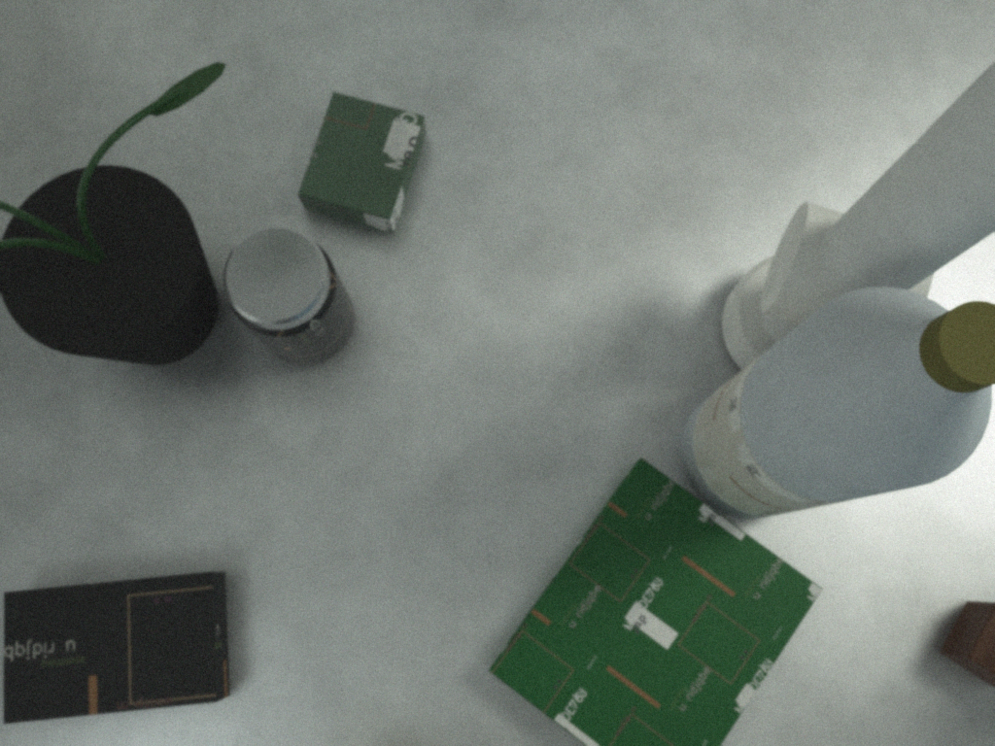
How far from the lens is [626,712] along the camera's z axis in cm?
57.6

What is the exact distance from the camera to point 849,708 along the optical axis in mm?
604

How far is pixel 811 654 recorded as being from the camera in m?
0.61

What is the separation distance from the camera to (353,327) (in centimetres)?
64.4

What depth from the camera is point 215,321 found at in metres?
0.65

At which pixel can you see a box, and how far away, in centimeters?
[362, 162], 64.7 centimeters

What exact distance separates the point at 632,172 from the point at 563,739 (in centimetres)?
38.3

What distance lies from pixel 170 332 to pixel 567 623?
0.30 m

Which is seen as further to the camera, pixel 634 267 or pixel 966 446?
pixel 634 267

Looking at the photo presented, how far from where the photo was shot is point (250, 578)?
0.62m

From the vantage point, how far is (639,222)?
0.67 metres

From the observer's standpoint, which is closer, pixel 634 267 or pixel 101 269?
pixel 101 269

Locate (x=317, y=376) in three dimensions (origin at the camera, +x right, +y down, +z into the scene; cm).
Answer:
(-12.1, 0.2, 64.5)

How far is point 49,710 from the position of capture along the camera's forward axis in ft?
1.87

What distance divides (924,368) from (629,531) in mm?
281

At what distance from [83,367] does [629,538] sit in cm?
38.0

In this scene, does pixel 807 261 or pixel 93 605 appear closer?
pixel 807 261

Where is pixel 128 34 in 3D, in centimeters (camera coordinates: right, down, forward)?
(-26.8, -24.6, 69.5)
